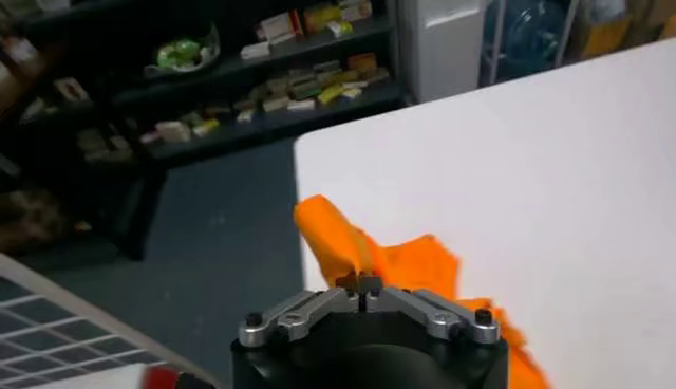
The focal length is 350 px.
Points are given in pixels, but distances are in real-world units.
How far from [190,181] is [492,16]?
5.618ft

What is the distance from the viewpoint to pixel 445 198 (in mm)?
462

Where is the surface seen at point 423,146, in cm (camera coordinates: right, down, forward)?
(12.6, -7.8, 53.2)

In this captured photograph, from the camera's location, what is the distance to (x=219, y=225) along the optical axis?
5.134 ft

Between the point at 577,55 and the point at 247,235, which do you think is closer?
the point at 247,235

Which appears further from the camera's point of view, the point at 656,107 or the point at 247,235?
the point at 247,235

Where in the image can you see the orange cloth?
[349, 248]

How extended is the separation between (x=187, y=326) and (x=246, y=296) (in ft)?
0.777

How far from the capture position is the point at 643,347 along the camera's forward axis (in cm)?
31.1

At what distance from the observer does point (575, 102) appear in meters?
0.525

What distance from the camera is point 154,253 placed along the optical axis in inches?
60.46

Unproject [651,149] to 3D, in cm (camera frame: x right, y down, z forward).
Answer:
(40.0, -6.2, 44.3)

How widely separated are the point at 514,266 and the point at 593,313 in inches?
3.16

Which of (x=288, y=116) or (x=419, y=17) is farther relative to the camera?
(x=288, y=116)

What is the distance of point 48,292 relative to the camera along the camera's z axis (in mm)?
374

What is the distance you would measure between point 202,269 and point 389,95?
48.60 inches

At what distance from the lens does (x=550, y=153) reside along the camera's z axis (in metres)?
0.472

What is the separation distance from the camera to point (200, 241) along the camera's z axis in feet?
5.011
